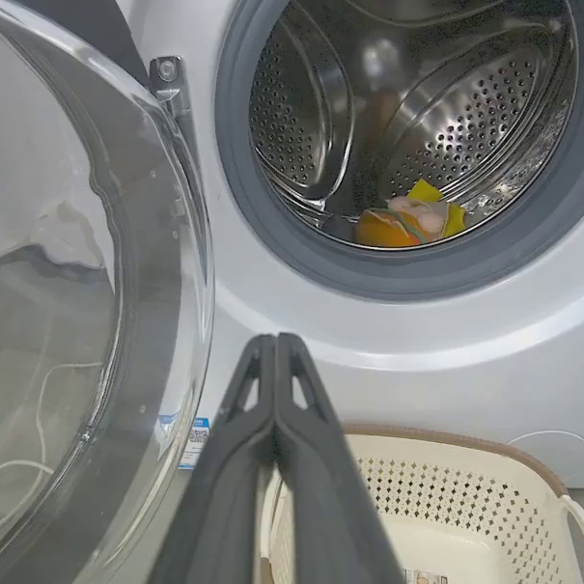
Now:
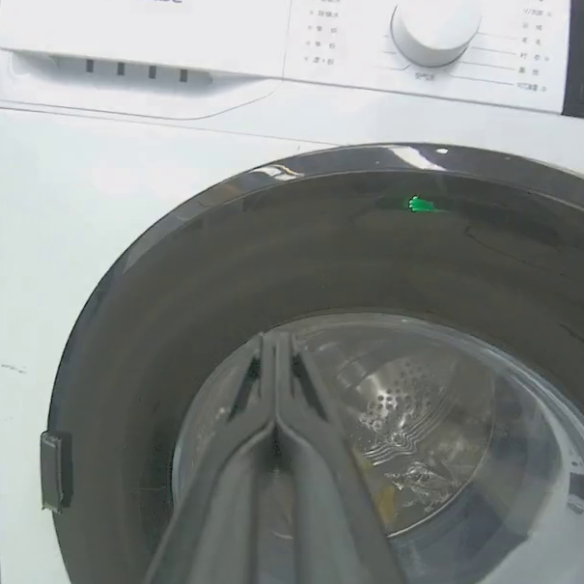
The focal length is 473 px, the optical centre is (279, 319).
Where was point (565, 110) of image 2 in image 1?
out of view
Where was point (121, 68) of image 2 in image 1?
out of view
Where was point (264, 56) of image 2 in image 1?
out of view
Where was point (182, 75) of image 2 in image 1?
out of view
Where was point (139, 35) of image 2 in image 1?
out of view
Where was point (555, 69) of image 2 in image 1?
out of view
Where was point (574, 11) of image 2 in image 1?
out of view
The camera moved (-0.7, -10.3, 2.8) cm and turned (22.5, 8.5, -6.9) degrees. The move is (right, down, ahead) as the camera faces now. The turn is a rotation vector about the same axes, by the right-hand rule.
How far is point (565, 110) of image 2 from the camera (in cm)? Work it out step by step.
Match in image 1: out of view, so can't triangulate
Depth ≈ 32.0 cm
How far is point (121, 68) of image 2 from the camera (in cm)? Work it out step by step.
Match in image 1: out of view, so can't triangulate
Depth ≈ 32.6 cm
